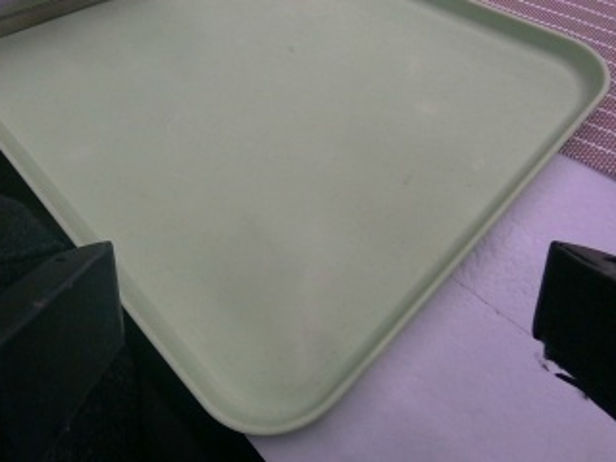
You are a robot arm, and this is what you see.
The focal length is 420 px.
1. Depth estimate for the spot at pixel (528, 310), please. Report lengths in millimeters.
Somewhere near 178mm.
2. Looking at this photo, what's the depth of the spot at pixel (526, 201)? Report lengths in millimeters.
I'd say 204mm.
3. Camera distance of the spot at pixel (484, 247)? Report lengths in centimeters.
19.4cm, roughly.
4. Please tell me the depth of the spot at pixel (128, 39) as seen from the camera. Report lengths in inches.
About 11.6in from the camera.
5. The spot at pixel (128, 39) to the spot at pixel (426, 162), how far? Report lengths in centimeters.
roughly 23.1cm
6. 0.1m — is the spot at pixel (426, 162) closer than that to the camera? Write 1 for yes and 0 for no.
0
